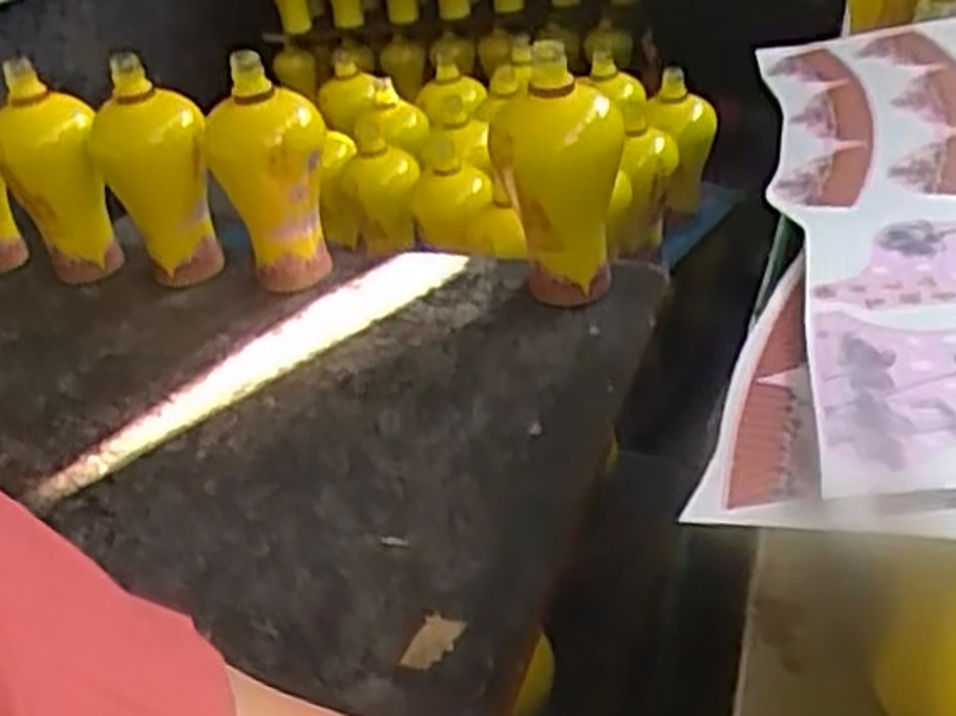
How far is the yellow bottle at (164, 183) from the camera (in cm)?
95.1
